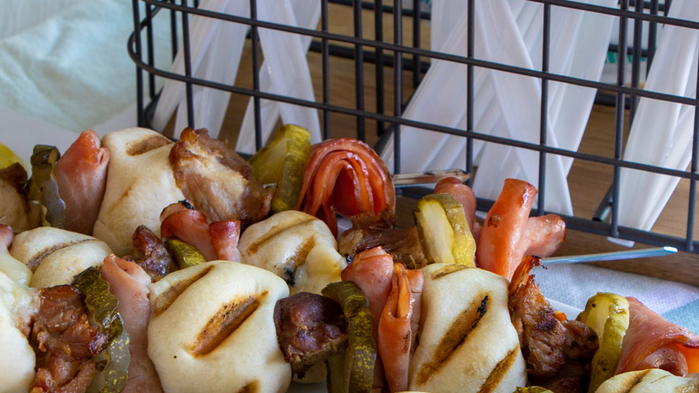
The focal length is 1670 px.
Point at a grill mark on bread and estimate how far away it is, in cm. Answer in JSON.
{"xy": [454, 337], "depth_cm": 37.4}
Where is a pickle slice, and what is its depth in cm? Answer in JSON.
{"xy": [107, 357], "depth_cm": 37.4}
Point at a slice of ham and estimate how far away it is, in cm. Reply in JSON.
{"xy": [139, 366], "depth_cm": 38.1}
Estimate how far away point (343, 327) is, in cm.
38.2
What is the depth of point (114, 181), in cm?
42.8
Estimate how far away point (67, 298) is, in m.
0.377
